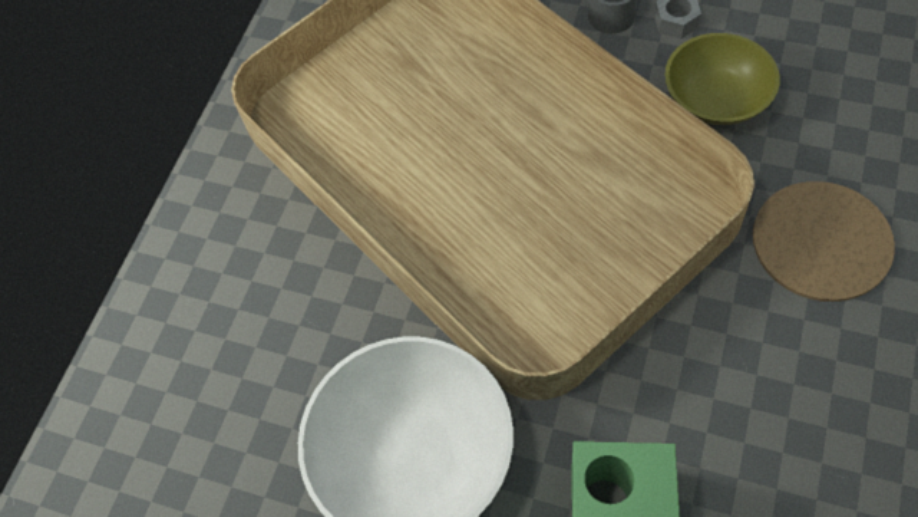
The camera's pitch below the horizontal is 61 deg.
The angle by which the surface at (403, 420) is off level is 3 deg.
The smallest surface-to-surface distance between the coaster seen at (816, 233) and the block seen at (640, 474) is 156 millimeters.
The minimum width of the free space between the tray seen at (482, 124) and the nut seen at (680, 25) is 71 millimeters.
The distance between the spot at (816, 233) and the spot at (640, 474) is 238 millimeters.
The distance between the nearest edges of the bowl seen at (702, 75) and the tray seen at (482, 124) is 11 millimeters.
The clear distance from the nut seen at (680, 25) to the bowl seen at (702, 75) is 25 millimeters.
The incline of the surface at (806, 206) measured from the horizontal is 0 deg.
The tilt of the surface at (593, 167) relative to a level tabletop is 0 deg.
